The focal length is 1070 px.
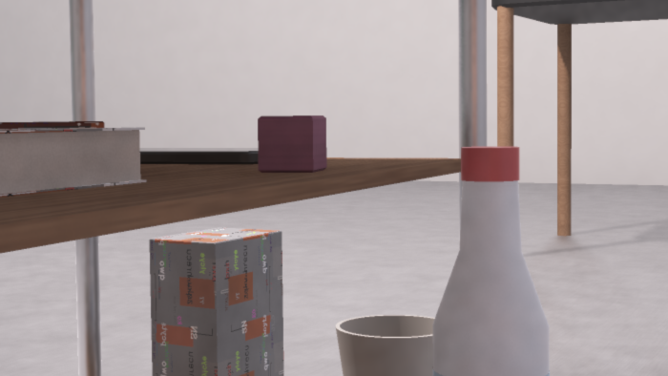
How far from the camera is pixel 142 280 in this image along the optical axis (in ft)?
5.386

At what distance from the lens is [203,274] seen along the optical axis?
807 millimetres

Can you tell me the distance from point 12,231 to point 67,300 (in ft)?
3.985

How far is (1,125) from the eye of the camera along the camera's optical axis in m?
0.537

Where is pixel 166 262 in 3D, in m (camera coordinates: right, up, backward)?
(-0.130, -0.058, -0.824)

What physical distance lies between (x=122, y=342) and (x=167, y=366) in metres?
0.371

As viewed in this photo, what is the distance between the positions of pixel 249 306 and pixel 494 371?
34.3cm

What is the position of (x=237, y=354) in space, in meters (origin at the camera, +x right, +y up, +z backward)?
(-0.075, -0.130, -0.828)

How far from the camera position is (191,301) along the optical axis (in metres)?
0.814

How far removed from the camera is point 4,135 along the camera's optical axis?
0.394m

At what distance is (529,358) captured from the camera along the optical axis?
53.5 centimetres

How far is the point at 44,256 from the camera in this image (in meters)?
1.942

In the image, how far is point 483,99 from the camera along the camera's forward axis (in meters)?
0.692

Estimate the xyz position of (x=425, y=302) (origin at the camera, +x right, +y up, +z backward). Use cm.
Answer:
(12.2, -15.2, -142.6)

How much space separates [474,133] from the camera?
69.1 cm

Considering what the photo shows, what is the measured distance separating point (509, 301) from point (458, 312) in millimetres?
26
